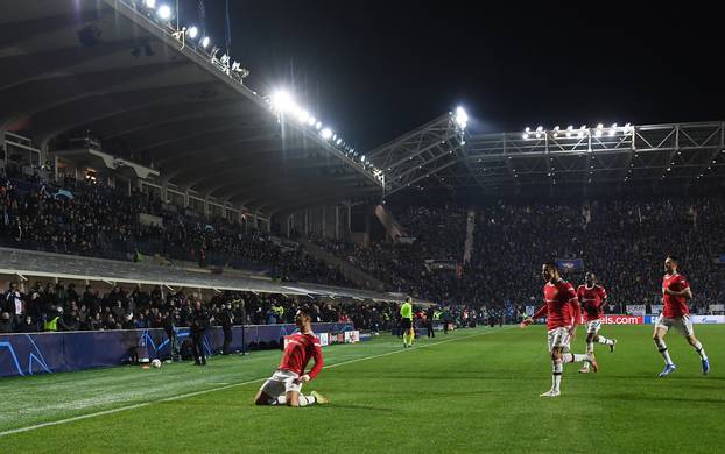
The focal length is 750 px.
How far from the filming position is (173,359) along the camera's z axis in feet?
77.5

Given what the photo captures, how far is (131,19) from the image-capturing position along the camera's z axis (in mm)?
26484

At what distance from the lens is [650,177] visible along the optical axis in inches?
2884

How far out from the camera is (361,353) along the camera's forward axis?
2678 centimetres

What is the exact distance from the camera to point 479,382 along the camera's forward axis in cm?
1473

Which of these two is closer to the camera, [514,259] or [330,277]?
[330,277]

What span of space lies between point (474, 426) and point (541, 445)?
4.55 feet

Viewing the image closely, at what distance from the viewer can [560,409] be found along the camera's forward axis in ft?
34.2

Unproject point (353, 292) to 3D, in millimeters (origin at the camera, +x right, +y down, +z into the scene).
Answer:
(-648, 4879, 55312)

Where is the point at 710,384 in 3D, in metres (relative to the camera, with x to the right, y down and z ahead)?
(6.24, 2.83, 13.40)

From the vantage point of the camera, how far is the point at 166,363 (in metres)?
22.6

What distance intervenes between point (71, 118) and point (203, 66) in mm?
8842

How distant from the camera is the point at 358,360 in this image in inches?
896

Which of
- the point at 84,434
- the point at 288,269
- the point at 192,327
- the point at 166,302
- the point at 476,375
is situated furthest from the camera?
the point at 288,269

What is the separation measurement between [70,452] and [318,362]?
155 inches

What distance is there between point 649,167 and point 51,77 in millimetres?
52602

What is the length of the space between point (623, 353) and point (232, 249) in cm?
2974

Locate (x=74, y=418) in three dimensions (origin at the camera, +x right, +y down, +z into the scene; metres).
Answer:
(-4.04, 2.68, 10.45)

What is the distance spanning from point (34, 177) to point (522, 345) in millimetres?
22155

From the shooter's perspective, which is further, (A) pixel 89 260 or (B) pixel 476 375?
(A) pixel 89 260

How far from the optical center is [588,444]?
7742 millimetres

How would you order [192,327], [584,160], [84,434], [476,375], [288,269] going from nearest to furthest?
[84,434], [476,375], [192,327], [288,269], [584,160]
